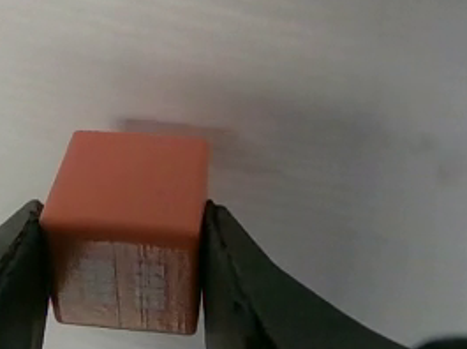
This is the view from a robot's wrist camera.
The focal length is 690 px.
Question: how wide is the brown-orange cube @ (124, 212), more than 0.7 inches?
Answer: yes

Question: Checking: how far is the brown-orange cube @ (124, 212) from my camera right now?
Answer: 12.6 centimetres

